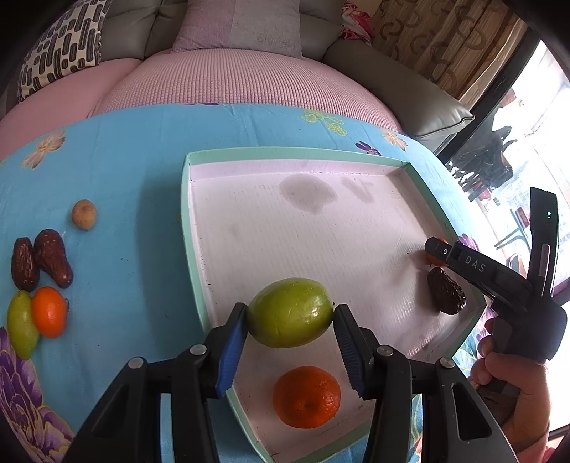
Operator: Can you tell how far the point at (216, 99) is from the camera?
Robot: 27.9 cm
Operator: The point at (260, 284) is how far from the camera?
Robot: 14.8 cm
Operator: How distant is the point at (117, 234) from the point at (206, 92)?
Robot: 28.7 cm
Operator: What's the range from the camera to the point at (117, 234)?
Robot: 13.1 cm
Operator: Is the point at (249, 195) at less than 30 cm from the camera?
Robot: Yep
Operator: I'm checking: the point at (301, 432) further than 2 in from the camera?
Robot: Yep
